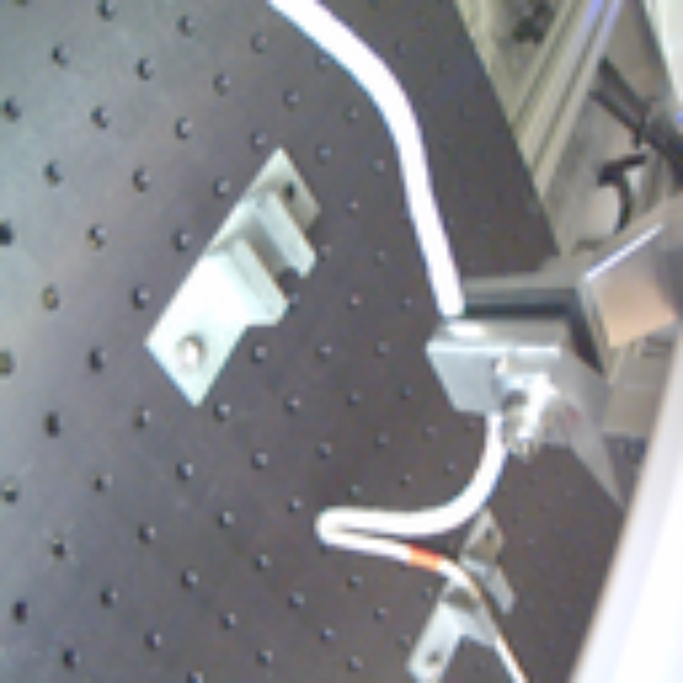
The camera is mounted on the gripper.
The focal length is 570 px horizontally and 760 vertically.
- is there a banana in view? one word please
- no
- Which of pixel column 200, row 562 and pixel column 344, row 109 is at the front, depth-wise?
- pixel column 200, row 562
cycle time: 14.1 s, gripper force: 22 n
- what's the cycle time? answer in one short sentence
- the cycle time is 14.1 s.
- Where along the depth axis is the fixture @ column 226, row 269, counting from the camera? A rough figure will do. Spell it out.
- twenty-one centimetres
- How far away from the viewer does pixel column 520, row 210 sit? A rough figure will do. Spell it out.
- thirty-six centimetres
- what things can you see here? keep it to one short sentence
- a dark board full of holes, pale slotted brackets, a white cable and a metal gripper.
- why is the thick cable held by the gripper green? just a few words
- it's not green, it's white
